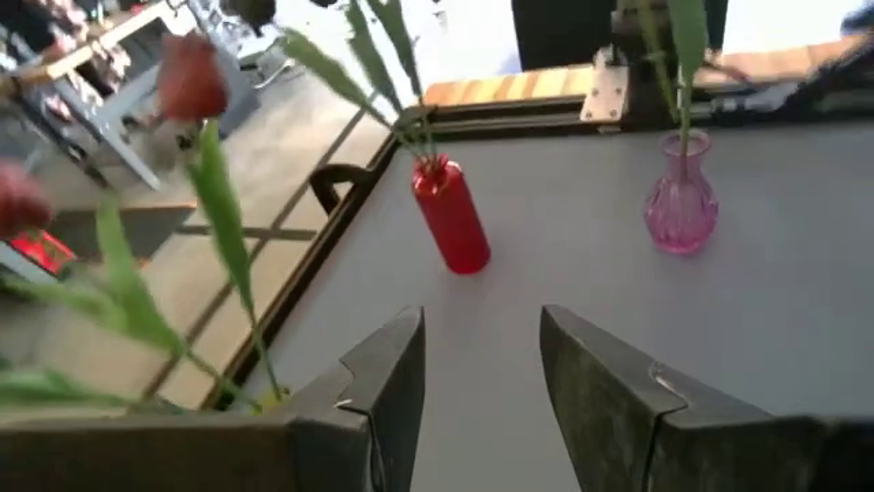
* **TCP lateral offset to the red vase at pixel (441, 192):** left: 0.4 in
* **lateral gap to the purple vase at pixel (680, 211):** right: 7.6 in
* **the red vase at pixel (441, 192) range from camera:** 15.8 in
* **viewer distance to the purple vase at pixel (680, 211):** 14.7 in
